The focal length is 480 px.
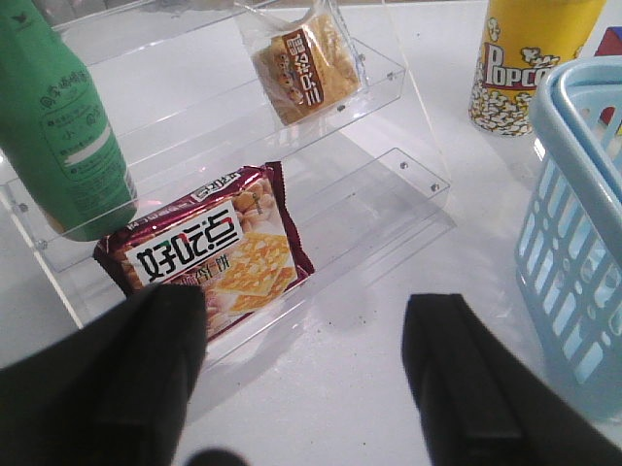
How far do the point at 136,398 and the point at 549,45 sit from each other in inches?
20.50

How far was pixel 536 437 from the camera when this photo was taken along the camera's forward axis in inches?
2.70

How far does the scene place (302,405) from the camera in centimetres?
36.8

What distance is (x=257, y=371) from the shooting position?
0.387 metres

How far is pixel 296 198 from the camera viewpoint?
51.7 centimetres

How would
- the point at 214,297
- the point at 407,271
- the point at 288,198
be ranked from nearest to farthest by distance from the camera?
the point at 214,297 < the point at 407,271 < the point at 288,198

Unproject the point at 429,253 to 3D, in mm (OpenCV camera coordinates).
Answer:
(114, 41, 464)

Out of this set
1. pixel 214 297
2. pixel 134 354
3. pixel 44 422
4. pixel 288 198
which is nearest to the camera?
pixel 44 422

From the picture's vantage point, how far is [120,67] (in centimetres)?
70.2

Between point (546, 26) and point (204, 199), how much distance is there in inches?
14.53

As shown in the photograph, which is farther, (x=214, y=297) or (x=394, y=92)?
(x=394, y=92)

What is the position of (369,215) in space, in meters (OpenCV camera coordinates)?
(0.061, 0.004, 0.499)

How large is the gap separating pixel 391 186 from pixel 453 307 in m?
0.427

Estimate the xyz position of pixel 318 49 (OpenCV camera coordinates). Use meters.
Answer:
(0.005, -0.134, 0.395)

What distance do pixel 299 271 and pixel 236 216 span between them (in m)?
0.096

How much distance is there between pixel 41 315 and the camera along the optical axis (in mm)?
426

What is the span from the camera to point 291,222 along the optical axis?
0.396 m

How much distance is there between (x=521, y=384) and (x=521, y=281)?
15.11 inches

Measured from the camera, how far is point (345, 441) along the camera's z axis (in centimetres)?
35.0

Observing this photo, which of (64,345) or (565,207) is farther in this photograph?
(565,207)

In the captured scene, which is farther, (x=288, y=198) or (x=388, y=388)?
(x=288, y=198)

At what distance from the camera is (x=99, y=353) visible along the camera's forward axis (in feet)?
0.268

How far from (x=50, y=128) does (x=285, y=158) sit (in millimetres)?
308
